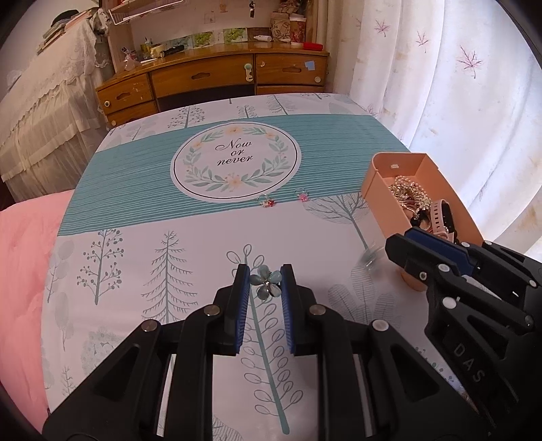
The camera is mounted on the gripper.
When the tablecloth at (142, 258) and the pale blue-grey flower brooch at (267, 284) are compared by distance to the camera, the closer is the pale blue-grey flower brooch.
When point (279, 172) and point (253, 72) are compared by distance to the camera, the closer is point (279, 172).
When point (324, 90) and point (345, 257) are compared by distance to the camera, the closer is point (345, 257).
